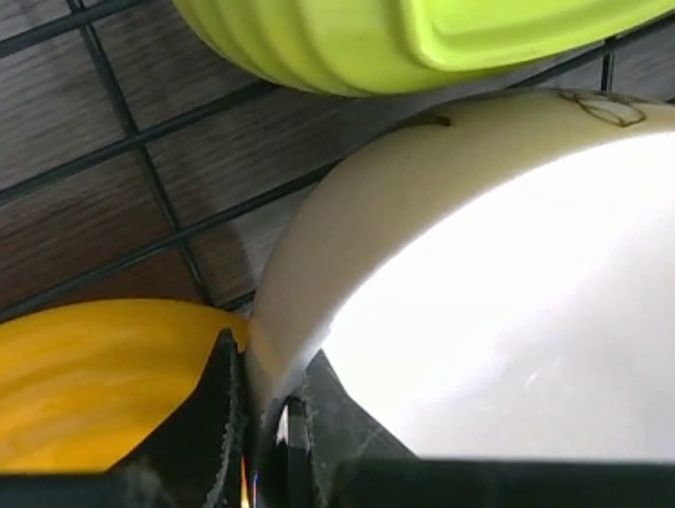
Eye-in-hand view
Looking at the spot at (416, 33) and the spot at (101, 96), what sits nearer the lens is the spot at (416, 33).
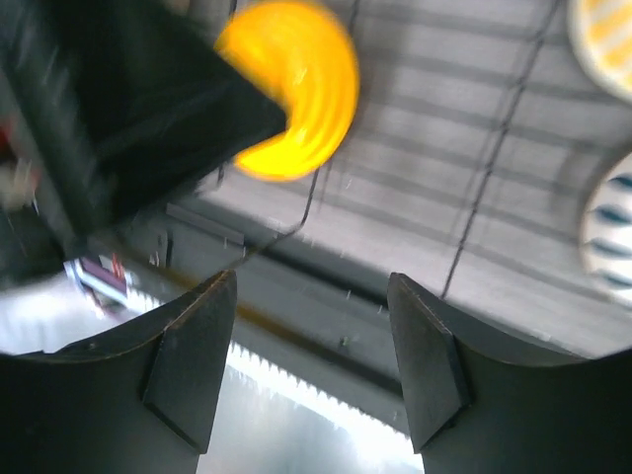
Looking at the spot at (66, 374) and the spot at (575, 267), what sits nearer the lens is the spot at (66, 374).
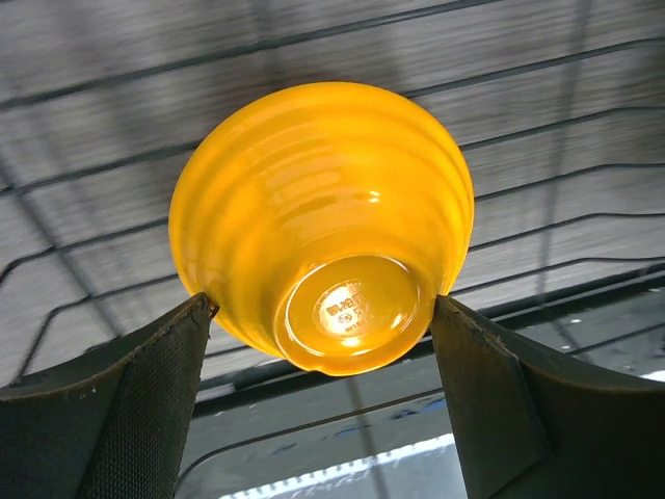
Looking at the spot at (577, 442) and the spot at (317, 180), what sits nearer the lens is the spot at (577, 442).
